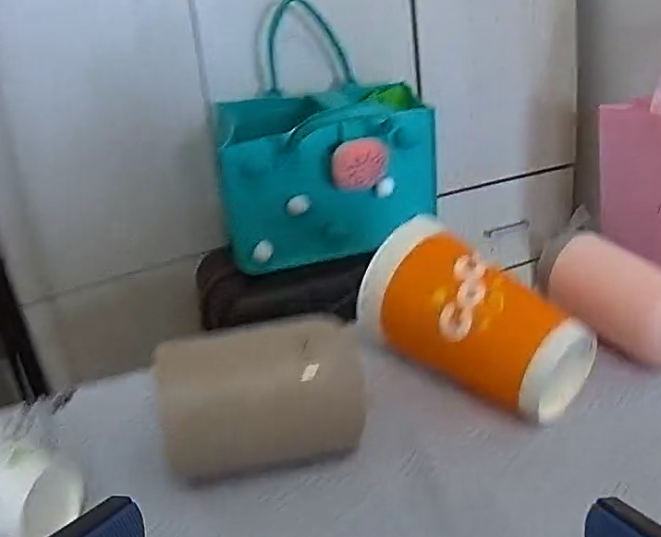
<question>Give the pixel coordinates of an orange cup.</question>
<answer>(474, 323)</answer>
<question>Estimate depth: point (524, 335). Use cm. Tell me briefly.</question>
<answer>Approximately 37.0 centimeters.</answer>
